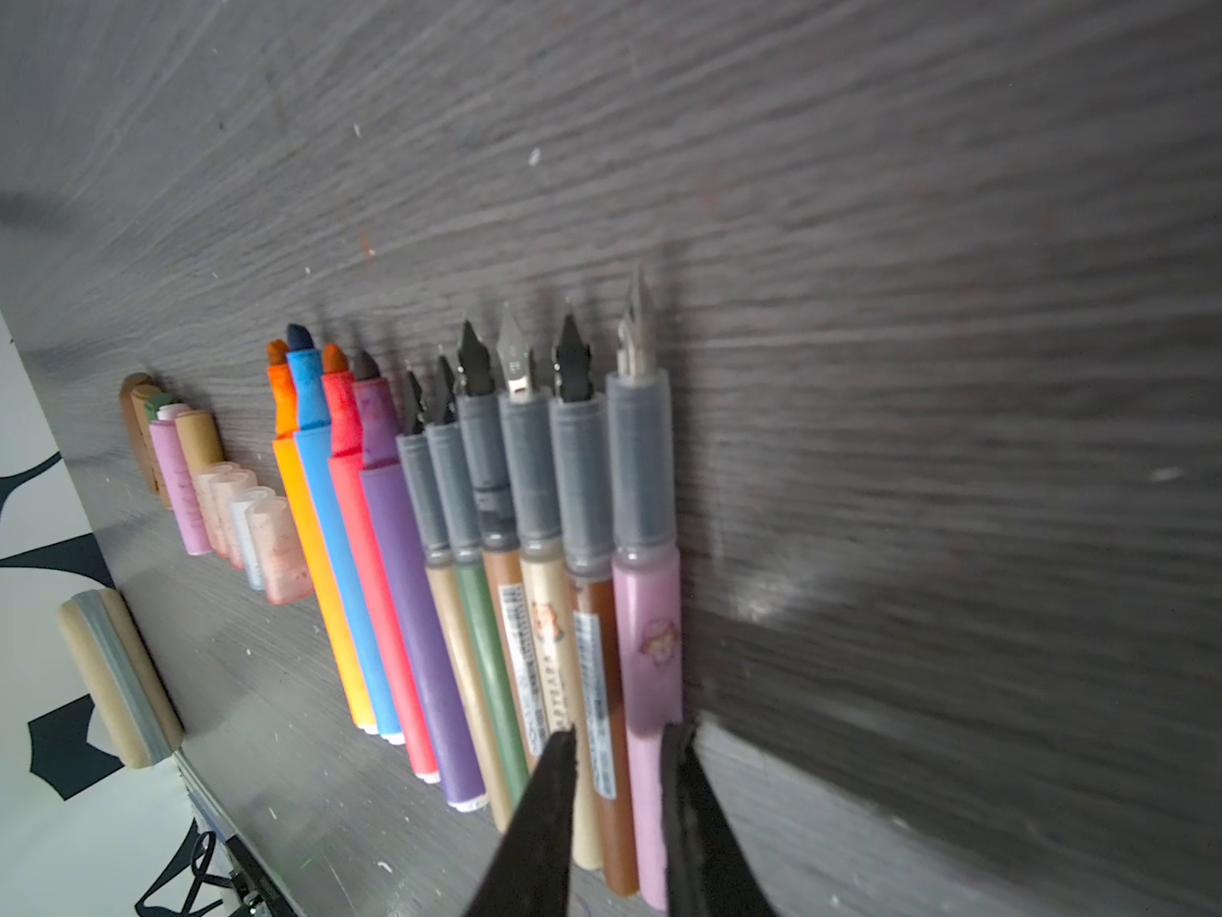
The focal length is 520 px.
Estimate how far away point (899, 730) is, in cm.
7.8
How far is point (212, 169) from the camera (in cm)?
15.6
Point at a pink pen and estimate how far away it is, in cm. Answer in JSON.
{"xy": [640, 434], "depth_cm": 8.2}
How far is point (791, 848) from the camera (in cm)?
9.7
